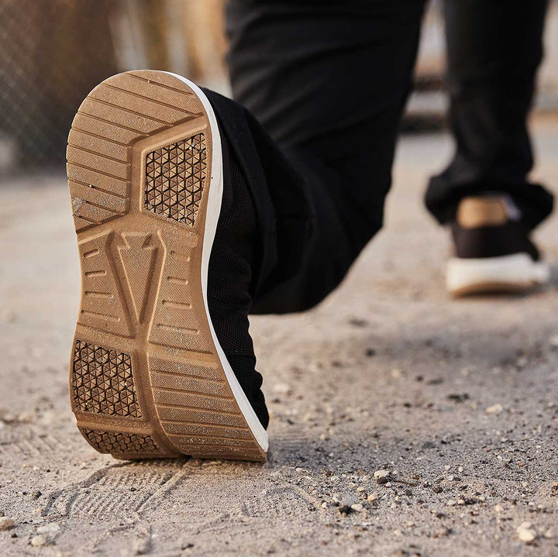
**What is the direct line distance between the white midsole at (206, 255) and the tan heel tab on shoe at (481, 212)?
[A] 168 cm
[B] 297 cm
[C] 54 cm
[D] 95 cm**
[C]

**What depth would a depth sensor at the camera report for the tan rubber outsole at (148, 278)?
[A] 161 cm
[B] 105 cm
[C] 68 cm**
[C]

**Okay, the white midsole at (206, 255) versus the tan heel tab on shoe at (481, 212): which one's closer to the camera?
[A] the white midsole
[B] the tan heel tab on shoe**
[A]

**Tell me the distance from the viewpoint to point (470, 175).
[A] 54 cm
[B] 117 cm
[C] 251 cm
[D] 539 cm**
[B]

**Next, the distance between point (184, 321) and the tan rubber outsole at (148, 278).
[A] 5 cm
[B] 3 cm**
[B]

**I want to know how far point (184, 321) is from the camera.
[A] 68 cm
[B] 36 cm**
[A]

